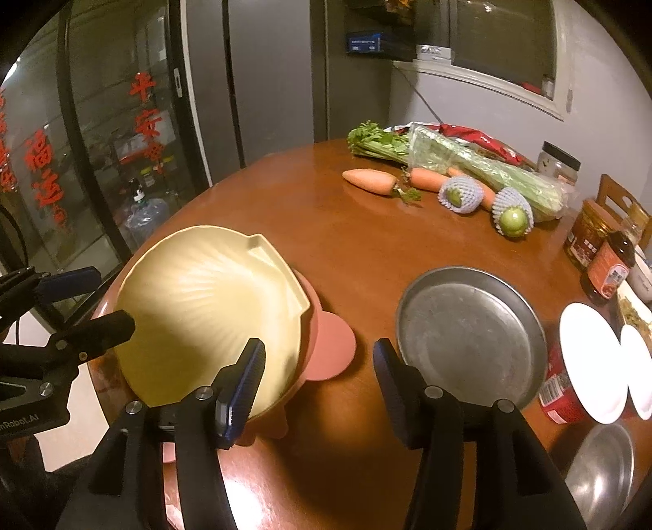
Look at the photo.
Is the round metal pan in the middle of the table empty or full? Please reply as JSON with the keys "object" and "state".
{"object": "round metal pan", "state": "empty"}
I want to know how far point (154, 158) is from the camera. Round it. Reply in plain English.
Roughly 47 inches.
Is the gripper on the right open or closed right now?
It is open.
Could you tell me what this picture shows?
Black robot grippers reach over a round wooden table that holds a pale yellow basin on a pink one, a round metal pan, vegetables, bottles and jars.
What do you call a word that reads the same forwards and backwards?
A word that reads the same in both directions is called a palindrome.
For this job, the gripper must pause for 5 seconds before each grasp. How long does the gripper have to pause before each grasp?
It has to pause for 5 seconds before each grasp.
